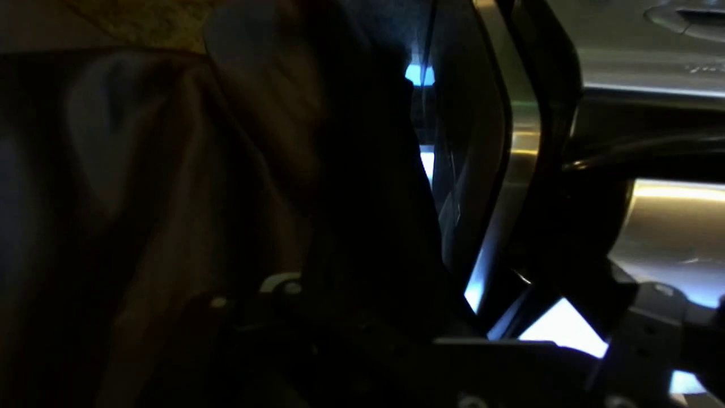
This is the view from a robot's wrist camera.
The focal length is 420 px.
Query: Seen from the camera, which is farther off, point (608,147) or point (381,340)?
Result: point (608,147)
Query: What distance is point (179,340) from the camera at?
Result: 3.7 inches
Query: Depth to point (703,146), please.
Result: 5.5 inches
Query: How far off is point (533,119) from whoever took this picture?
Result: 6.0 inches
